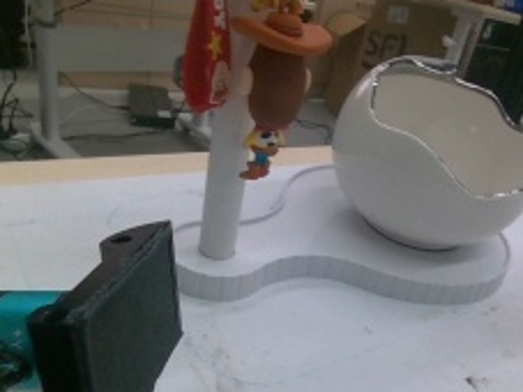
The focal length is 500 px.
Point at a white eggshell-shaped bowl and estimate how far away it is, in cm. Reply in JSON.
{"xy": [438, 162], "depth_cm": 27.4}
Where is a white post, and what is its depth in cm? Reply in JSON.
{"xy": [220, 187], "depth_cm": 25.4}
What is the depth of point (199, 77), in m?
0.206
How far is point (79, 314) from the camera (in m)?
0.066
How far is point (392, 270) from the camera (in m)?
0.302
